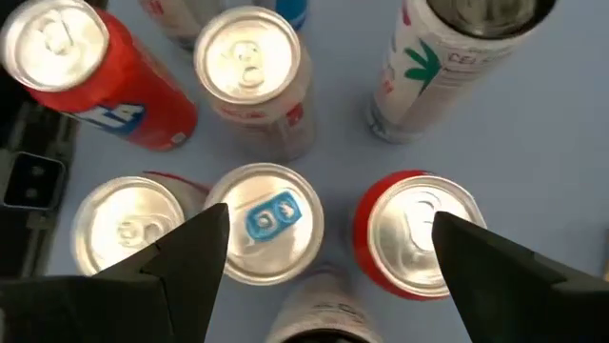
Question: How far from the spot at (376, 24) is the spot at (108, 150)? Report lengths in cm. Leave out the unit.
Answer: 27.7

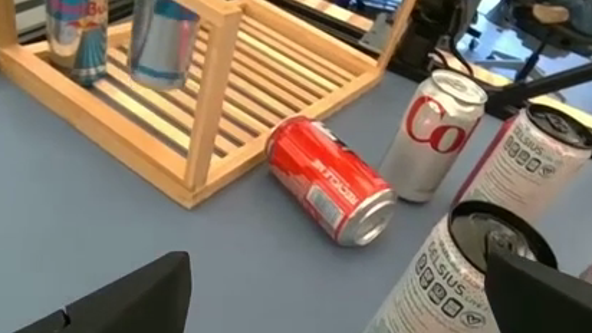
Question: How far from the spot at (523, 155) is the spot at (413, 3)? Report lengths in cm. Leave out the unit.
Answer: 32.8

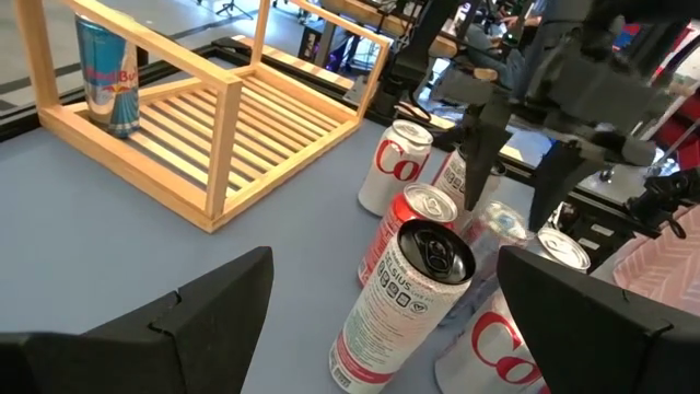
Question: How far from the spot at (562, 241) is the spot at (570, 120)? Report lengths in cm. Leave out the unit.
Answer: 13.9

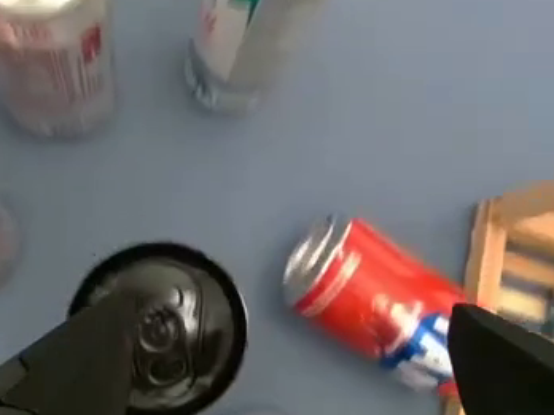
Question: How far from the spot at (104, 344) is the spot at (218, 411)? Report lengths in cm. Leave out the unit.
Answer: 25.0

